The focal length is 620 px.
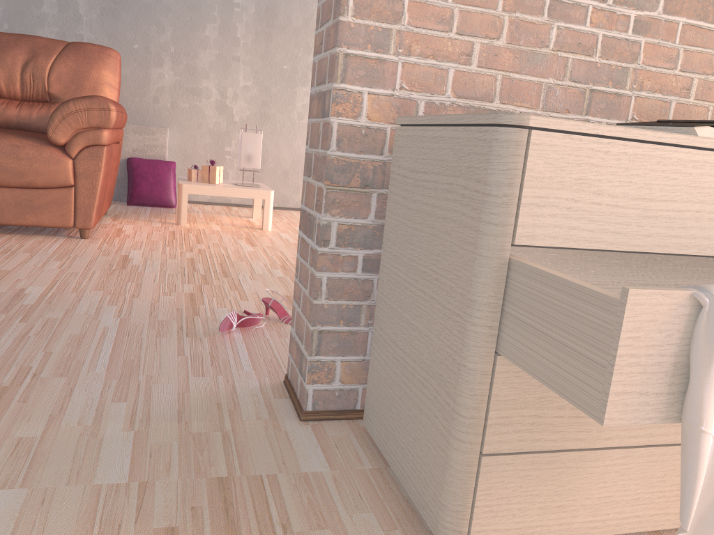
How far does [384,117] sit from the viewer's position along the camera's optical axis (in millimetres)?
1163

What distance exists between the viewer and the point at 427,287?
94 centimetres

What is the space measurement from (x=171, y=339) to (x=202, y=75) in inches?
130

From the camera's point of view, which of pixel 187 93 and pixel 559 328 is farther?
pixel 187 93

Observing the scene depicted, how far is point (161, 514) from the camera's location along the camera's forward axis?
35.5 inches

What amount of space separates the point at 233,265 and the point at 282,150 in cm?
228

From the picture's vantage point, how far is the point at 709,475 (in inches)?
25.8

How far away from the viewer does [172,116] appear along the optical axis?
4469mm

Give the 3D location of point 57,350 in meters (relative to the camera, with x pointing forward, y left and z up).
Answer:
(1.48, 0.72, -0.20)

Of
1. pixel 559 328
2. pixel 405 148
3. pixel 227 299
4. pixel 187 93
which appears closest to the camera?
pixel 559 328

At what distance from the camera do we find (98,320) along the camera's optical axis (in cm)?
174

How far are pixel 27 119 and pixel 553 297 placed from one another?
3.25 m

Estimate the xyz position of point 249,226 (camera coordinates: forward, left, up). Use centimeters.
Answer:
(380, 66, 26)

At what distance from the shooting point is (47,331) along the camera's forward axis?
1.60m

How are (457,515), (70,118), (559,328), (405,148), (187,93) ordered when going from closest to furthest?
1. (559,328)
2. (457,515)
3. (405,148)
4. (70,118)
5. (187,93)

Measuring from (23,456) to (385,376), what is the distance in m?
0.62

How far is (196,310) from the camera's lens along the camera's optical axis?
1930 millimetres

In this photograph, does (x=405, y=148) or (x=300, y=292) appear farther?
(x=300, y=292)

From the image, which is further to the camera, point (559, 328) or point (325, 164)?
point (325, 164)

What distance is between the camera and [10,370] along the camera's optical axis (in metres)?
1.34

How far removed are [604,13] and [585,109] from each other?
190 millimetres

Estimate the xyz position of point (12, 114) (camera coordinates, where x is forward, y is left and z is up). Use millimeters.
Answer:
(3169, 1764, 784)

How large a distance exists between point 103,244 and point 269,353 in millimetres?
1520
